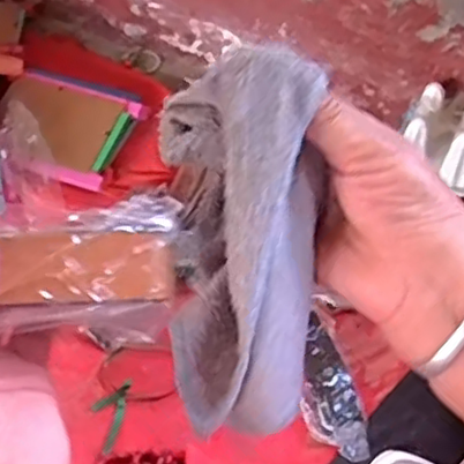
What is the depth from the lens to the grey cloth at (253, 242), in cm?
31.3
